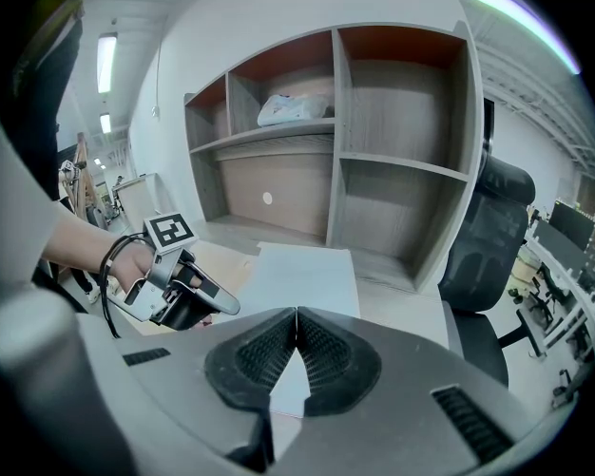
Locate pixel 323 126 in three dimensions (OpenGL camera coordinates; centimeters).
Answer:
(5.5, 23.5, -25.7)

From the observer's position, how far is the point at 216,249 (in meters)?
0.420

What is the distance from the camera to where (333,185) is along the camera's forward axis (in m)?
0.283

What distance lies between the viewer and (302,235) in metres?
0.529

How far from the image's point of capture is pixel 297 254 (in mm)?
343

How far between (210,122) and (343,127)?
2.043 feet

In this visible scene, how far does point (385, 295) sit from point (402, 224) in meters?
0.206

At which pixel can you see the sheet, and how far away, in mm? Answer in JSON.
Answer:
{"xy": [302, 276], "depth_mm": 283}

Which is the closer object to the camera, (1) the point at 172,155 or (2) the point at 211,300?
(2) the point at 211,300

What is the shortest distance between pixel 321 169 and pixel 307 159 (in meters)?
0.056

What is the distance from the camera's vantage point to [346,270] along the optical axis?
0.942ft

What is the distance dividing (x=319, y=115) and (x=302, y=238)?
0.372 meters

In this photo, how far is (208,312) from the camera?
0.613 ft

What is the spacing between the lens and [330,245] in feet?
1.165

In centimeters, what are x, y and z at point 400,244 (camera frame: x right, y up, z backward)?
(31.4, -2.0, -38.3)

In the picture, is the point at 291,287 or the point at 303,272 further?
the point at 303,272

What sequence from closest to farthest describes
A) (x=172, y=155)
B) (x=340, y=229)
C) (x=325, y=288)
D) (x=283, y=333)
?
(x=283, y=333) < (x=325, y=288) < (x=340, y=229) < (x=172, y=155)

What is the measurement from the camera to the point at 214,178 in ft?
1.996

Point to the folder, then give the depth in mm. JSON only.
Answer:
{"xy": [226, 257], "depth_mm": 400}
